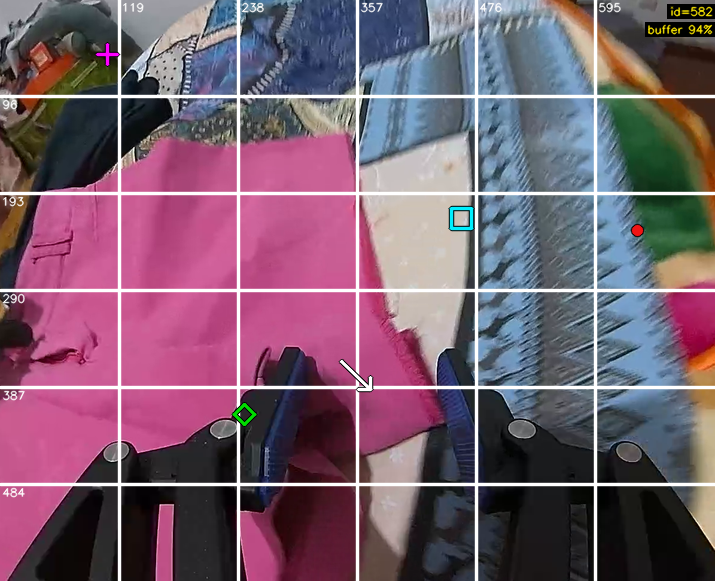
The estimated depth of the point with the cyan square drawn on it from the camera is 18.8 cm.
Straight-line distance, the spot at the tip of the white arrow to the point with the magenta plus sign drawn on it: 182.1 cm.
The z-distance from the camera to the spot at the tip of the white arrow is 12.6 cm.
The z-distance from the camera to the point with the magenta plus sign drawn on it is 109.7 cm.
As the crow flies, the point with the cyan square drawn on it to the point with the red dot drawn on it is 9.4 cm.
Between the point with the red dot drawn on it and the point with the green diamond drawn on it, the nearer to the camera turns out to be the point with the green diamond drawn on it.
